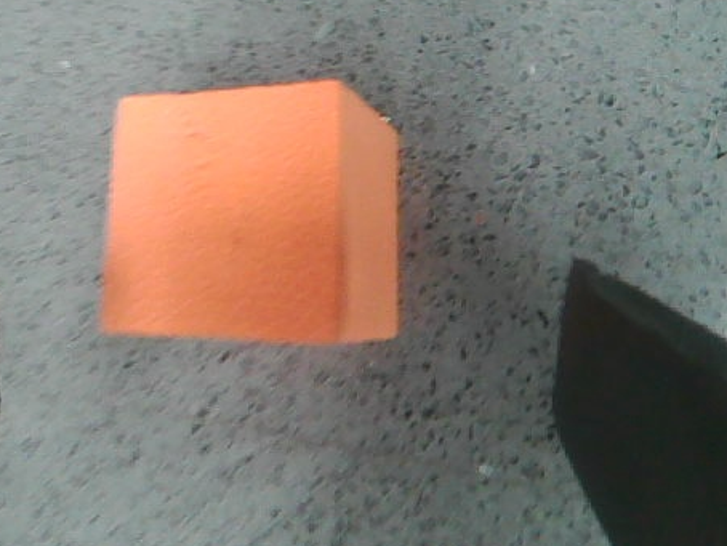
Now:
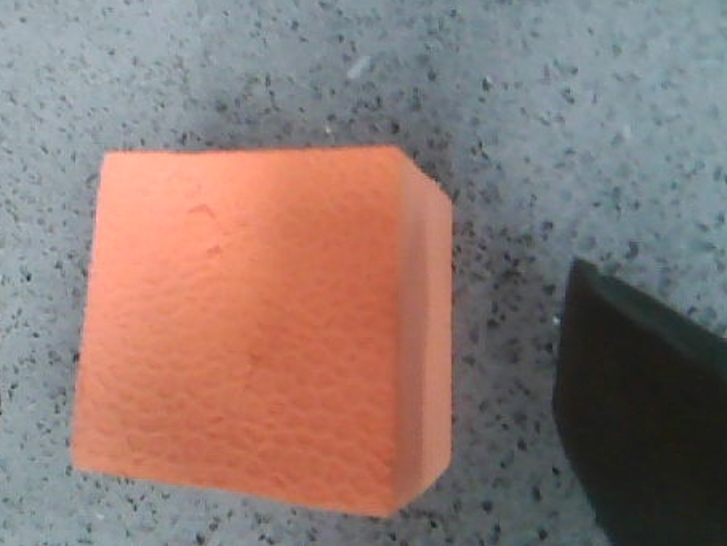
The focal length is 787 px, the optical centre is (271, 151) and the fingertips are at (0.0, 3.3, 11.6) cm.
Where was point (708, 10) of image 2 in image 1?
out of view
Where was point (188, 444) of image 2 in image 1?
[187, 305]
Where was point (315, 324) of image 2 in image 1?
[279, 213]
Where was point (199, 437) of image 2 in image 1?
[195, 300]
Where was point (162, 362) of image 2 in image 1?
[167, 249]
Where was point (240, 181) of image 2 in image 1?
[224, 113]
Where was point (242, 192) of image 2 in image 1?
[225, 121]
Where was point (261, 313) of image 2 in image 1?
[240, 208]
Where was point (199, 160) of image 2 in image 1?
[193, 99]
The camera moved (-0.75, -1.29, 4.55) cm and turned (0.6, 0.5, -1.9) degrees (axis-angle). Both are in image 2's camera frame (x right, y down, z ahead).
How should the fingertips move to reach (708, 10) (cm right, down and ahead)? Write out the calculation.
In image 1: out of view, so can't triangulate
Depth: about 17.7 cm
Right of the camera = (x - centre x) * depth / focal length = (708 - 271) * 17.7 / 787 = 9.8 cm
Down from the camera = (y - centre y) * depth / focal length = (10 - 151) * 17.7 / 787 = -3.2 cm
Offset = (right, down, depth) - fingertips = (9.8, -3.2, 17.7) - (0.0, 3.3, 11.6) = (9.8, -6.5, 6.1) cm
Between the fingers? no
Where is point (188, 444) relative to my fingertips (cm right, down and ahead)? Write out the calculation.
In image 1: (187, 305)
Lens distortion: small
With the camera's turn undone = (187, 305) rotated by (-0.6, -0.5, 1.9) degrees = (175, 311)
Disparity in y = 311 - 444 = -133 px
Pixels from centre = 311 - 151 = 160 px
Depth = (focal length * move down - pixels from centre * move ahead) / disparity = (787 * (-1.29) - 160 * 4.55) / (-133) = (-1015.23 - 728) / (-133) = -1743.23 / (-133) = 13.1 cm
Right of the camera = (x - centre x) * depth / focal length = (188 - 271) * 13.1 / 787 = -1.4 cm
Down from the camera = (y - centre y) * depth / focal length = (444 - 151) * 13.1 / 787 = 4.9 cm
Offset = (right, down, depth) - fingertips = (-1.4, 4.9, 13.1) - (0.0, 3.3, 11.6) = (-1.4, 1.6, 1.5) cm
Between the fingers? no
